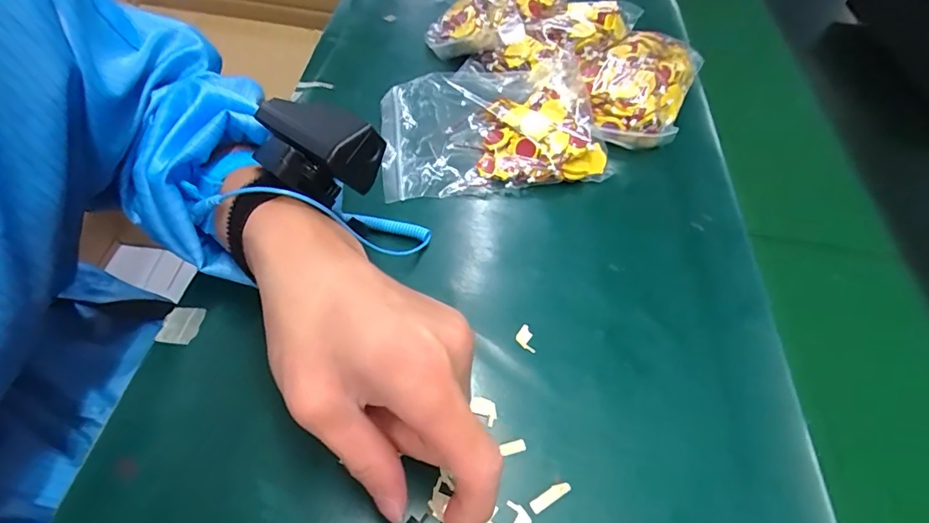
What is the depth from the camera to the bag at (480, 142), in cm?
38.5
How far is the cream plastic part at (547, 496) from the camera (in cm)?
24.1
